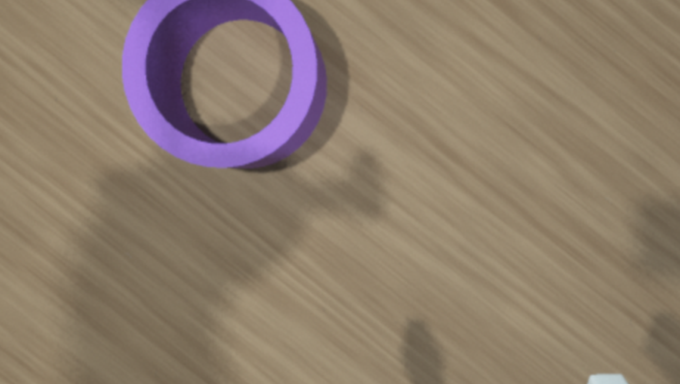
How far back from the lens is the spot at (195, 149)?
28.3 centimeters
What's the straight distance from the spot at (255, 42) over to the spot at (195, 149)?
8.4 centimeters
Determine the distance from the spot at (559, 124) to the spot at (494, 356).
14.4 centimeters
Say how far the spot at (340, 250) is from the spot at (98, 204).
15.0 centimeters
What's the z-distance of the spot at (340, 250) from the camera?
32.7 centimeters
